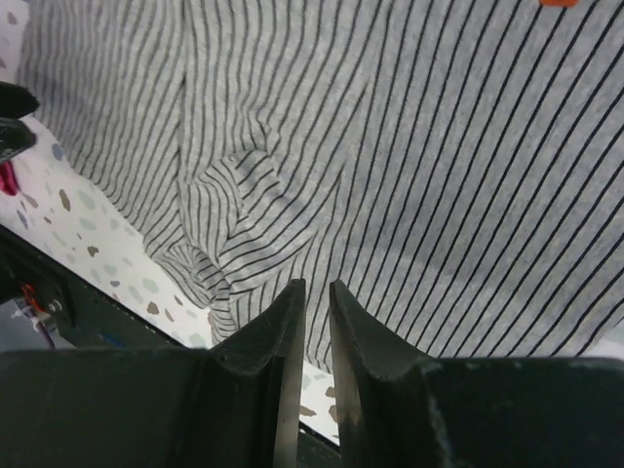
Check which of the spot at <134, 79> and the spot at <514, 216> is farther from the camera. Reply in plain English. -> The spot at <134, 79>.
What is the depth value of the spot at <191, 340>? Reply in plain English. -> It's about 317 mm away.
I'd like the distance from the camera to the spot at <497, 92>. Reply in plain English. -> That's 129 mm.
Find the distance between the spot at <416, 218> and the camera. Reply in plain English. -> Roughly 166 mm.
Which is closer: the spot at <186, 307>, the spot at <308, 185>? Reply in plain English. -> The nearer one is the spot at <308, 185>.
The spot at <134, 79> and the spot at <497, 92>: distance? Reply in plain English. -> It comes to 185 mm.
